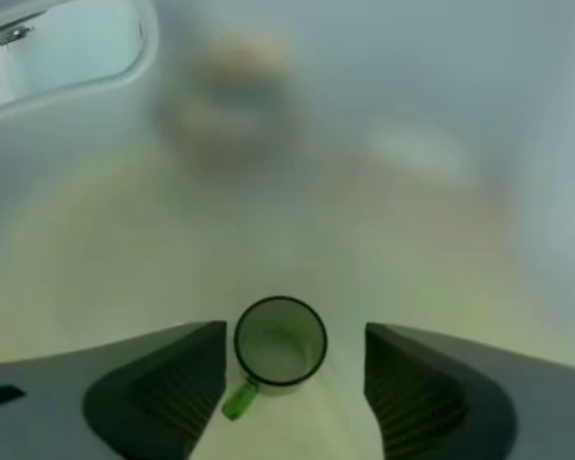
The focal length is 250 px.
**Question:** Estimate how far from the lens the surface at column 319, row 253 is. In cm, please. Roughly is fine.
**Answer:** It's about 26cm away.

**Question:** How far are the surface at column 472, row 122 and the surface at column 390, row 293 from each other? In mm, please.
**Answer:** Best guess: 245mm.

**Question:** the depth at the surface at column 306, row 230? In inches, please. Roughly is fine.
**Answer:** About 10in.

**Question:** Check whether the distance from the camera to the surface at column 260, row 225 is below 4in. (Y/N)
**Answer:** N

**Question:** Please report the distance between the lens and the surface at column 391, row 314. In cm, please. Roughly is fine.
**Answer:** The surface at column 391, row 314 sits about 25cm away.

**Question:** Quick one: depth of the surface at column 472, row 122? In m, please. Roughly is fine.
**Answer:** 0.26m.

